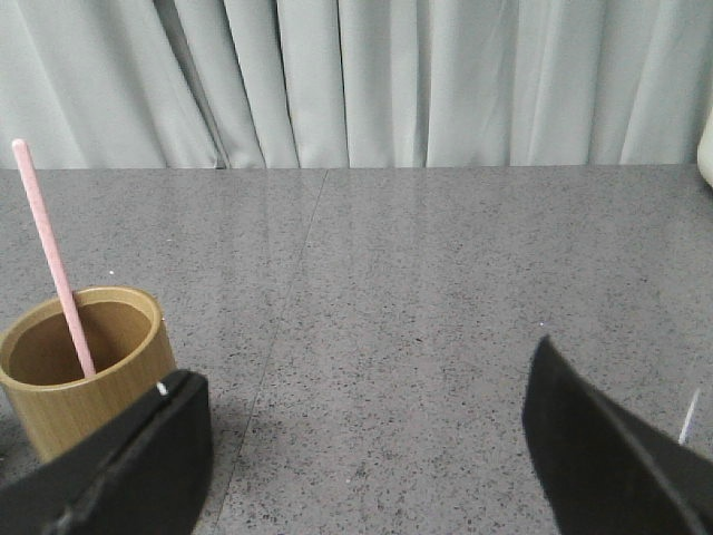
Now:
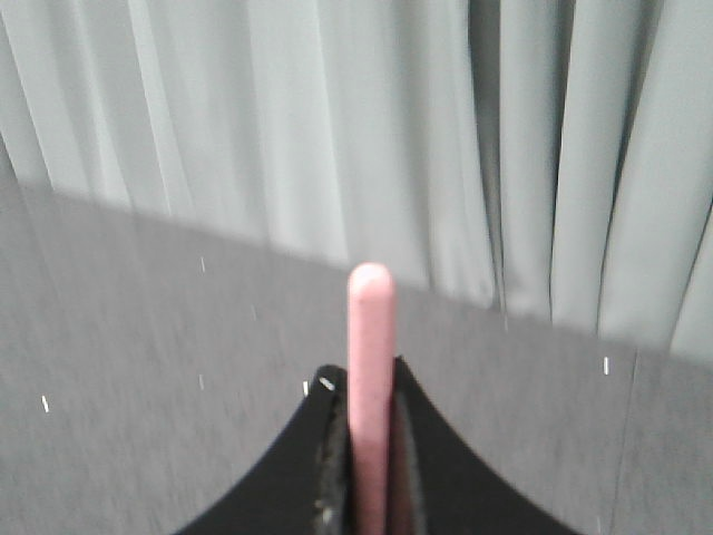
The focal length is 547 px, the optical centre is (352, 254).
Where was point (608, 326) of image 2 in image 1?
[306, 159]
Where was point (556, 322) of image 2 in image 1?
[269, 165]
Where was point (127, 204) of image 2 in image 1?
out of view
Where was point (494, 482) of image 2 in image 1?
on the gripper
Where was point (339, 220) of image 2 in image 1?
[67, 124]
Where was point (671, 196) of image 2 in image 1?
[311, 40]
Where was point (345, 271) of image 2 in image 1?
[87, 171]
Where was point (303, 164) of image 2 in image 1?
[16, 76]
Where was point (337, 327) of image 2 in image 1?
[82, 207]
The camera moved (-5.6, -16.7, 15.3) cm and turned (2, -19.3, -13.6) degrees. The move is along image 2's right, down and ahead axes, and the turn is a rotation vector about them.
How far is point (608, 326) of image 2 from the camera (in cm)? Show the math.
In image 1: (306, 159)
Lens distortion: small
Corrected for the turn = (306, 159) rotated by (-2, 19.3, 13.6) degrees = (514, 190)
Parallax in y = 190 - 326 = -136 px
Pixels from centre = 190 - 254 = -64 px
Depth = (focal length × move down - pixels from centre × move ahead) / parallax = (547 × (-16.7) - (-64) × 15.3) / (-136) = (-9134.9 - (-979.2)) / (-136) = -8155.7 / (-136) = 60.0 cm
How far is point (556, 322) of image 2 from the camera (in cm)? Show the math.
In image 1: (269, 165)
Lens distortion: small
Corrected for the turn = (269, 165) rotated by (-2, 19.3, 13.6) degrees = (475, 189)
Parallax in y = 189 - 322 = -133 px
Pixels from centre = 189 - 254 = -65 px
Depth = (focal length × move down - pixels from centre × move ahead) / parallax = (547 × (-16.7) - (-65) × 15.3) / (-133) = (-9134.9 - (-994.5)) / (-133) = -8140.4 / (-133) = 61.2 cm
